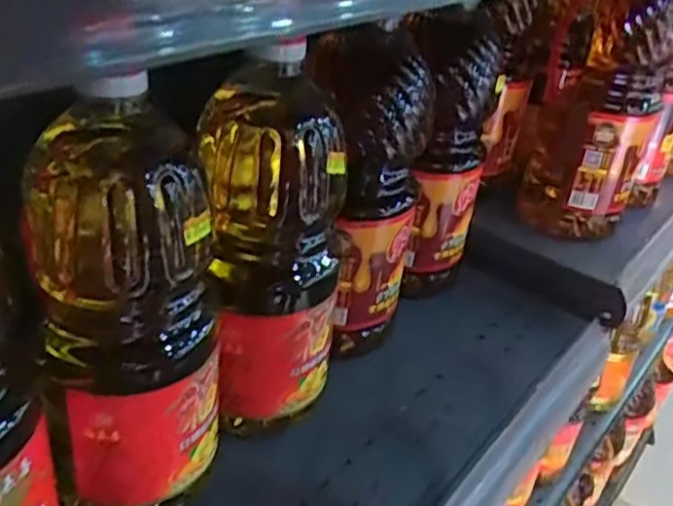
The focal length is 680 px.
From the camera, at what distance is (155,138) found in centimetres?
35.2

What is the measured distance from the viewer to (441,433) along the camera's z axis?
518mm

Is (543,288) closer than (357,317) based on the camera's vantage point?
No

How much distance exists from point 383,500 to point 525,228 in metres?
0.374

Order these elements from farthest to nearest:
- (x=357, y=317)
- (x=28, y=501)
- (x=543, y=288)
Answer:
(x=543, y=288), (x=357, y=317), (x=28, y=501)

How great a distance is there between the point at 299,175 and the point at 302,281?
91mm

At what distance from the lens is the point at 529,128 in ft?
2.384

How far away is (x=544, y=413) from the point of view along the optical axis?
0.563m

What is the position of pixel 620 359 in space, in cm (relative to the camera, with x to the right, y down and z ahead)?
(45.4, 17.0, 109.1)

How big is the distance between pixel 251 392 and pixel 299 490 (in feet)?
0.236

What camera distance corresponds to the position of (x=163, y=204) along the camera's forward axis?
32.7 centimetres

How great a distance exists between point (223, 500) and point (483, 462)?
7.82 inches

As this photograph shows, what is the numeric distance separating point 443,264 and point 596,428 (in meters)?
0.669

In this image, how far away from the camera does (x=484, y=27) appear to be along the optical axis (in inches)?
20.21

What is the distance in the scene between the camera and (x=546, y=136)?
0.703 meters

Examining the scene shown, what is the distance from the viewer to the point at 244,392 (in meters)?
0.461

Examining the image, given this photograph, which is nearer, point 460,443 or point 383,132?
point 383,132

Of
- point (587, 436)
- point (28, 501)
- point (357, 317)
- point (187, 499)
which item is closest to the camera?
point (28, 501)

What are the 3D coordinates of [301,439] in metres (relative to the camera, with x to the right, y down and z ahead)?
(-0.025, 0.131, 0.483)

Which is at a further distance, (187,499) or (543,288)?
(543,288)

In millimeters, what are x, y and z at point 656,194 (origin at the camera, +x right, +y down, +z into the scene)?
(373, -68, 795)

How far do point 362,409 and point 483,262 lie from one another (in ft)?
0.696

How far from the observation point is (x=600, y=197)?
0.681 m
